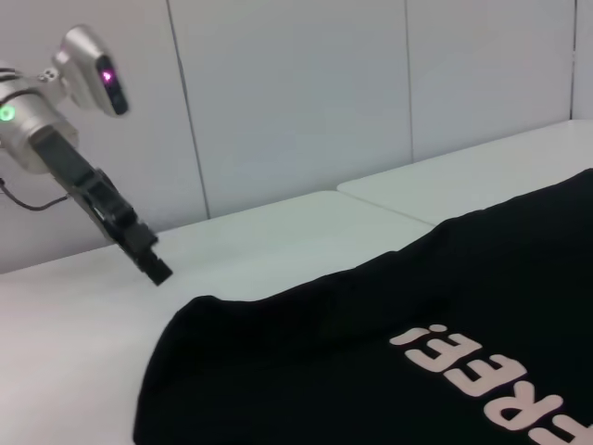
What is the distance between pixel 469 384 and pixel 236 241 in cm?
42.0

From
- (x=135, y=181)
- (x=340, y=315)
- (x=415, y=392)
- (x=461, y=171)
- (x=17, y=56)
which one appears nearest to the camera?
(x=415, y=392)

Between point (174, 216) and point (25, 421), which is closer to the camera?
point (25, 421)

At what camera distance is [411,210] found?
77.5 cm

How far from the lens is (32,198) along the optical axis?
77.0 cm

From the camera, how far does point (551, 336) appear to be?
17.61 inches

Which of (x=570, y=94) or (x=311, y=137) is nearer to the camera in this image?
(x=311, y=137)

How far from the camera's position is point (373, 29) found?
3.032ft

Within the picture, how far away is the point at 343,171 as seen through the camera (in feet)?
3.184

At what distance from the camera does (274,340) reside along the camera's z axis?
48.4 centimetres

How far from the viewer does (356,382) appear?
0.420 metres

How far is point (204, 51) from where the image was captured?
2.676 feet

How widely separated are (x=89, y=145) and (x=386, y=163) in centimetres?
49.9

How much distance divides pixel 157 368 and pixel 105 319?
15.7cm

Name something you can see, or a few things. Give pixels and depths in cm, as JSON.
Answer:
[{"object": "shirt", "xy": [418, 296], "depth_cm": 53.4}]

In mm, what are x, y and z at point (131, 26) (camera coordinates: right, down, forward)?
(-231, -267, 766)

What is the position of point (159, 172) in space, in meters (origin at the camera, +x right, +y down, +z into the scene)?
(-0.210, -0.075, 0.833)

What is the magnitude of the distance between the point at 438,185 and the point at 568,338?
45.4 centimetres
